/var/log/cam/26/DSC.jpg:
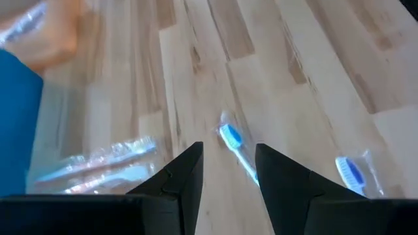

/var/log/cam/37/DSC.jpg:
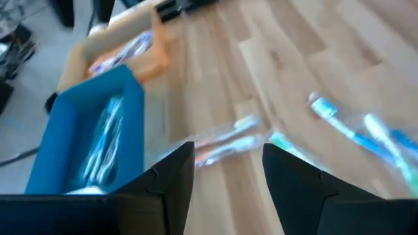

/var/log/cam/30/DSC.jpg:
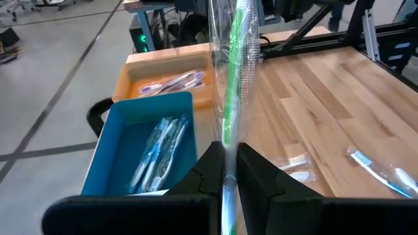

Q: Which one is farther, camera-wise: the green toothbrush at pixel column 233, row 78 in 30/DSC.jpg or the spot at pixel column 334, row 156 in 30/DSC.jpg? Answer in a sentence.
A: Between the spot at pixel column 334, row 156 in 30/DSC.jpg and the green toothbrush at pixel column 233, row 78 in 30/DSC.jpg, the one that lies farther from the camera is the spot at pixel column 334, row 156 in 30/DSC.jpg.
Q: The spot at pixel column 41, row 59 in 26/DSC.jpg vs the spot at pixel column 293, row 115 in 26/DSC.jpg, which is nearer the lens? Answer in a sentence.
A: Between the spot at pixel column 41, row 59 in 26/DSC.jpg and the spot at pixel column 293, row 115 in 26/DSC.jpg, the lens is nearest to the spot at pixel column 293, row 115 in 26/DSC.jpg.
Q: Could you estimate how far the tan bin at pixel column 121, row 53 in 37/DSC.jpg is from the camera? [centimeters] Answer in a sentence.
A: Seen from the camera, the tan bin at pixel column 121, row 53 in 37/DSC.jpg lies at a depth of 53.1 cm.
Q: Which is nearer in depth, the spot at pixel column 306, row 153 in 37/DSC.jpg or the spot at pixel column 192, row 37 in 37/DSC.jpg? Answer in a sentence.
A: From the camera's viewpoint, the closer of the spot at pixel column 306, row 153 in 37/DSC.jpg and the spot at pixel column 192, row 37 in 37/DSC.jpg is the spot at pixel column 306, row 153 in 37/DSC.jpg.
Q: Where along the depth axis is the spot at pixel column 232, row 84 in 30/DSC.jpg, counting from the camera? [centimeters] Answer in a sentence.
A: The camera sees the spot at pixel column 232, row 84 in 30/DSC.jpg at a depth of 9.3 cm.
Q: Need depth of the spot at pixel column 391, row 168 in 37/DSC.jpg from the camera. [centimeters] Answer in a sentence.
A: From the lens, the spot at pixel column 391, row 168 in 37/DSC.jpg is about 23.4 cm away.
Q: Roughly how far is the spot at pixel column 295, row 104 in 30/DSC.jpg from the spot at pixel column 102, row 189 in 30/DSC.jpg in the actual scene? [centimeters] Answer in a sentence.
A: The segment joining the spot at pixel column 295, row 104 in 30/DSC.jpg and the spot at pixel column 102, row 189 in 30/DSC.jpg has a length of 45.5 cm.
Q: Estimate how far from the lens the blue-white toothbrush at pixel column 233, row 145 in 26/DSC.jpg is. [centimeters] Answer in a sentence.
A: In camera coordinates, the blue-white toothbrush at pixel column 233, row 145 in 26/DSC.jpg has a depth of 22.9 cm.
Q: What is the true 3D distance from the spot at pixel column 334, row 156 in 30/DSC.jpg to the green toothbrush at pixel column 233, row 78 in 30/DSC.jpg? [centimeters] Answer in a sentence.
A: The green toothbrush at pixel column 233, row 78 in 30/DSC.jpg lies at a distance from the spot at pixel column 334, row 156 in 30/DSC.jpg of about 39.0 cm.
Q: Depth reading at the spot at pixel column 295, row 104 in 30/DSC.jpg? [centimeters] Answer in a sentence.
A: In camera coordinates, the spot at pixel column 295, row 104 in 30/DSC.jpg has a depth of 51.6 cm.
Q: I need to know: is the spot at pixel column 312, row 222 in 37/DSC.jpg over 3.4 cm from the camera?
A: yes
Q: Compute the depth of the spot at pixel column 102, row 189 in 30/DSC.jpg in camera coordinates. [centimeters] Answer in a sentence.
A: From where the picture was taken, the spot at pixel column 102, row 189 in 30/DSC.jpg is about 37.5 cm away.
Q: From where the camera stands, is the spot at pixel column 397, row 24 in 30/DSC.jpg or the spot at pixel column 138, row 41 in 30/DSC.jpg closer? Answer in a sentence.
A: Of the spot at pixel column 138, row 41 in 30/DSC.jpg and the spot at pixel column 397, row 24 in 30/DSC.jpg, the one nearer the lens is the spot at pixel column 397, row 24 in 30/DSC.jpg.
